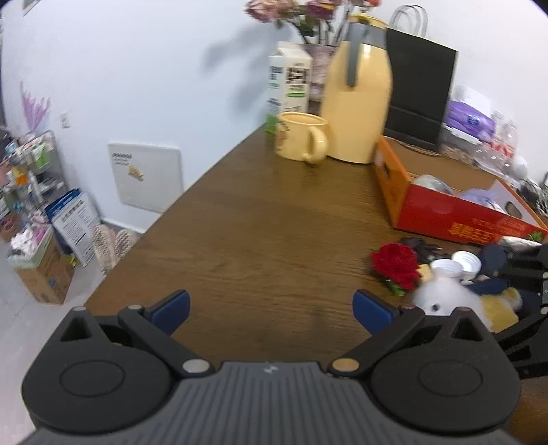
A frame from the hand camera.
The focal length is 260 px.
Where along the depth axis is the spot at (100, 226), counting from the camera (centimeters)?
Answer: 94.8 cm
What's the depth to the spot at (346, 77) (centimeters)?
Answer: 38.6 cm
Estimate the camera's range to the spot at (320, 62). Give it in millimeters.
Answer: 492 mm
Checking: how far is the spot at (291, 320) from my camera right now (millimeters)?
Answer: 211 mm
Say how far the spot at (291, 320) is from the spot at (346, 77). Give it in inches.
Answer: 16.0 in
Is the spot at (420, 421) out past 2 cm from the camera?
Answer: yes
